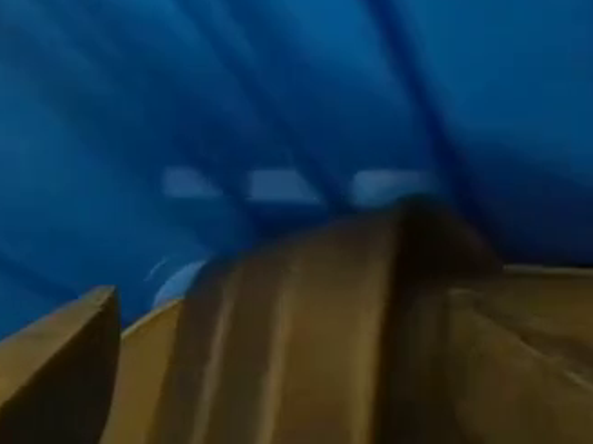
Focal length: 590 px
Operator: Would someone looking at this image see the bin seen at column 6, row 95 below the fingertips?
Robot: No.
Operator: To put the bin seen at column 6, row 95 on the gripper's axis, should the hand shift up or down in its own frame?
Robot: Up.
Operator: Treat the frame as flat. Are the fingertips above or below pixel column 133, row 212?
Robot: Below.
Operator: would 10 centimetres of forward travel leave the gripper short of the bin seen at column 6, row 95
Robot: No.
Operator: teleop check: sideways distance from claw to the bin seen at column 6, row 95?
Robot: 6.4 centimetres left.
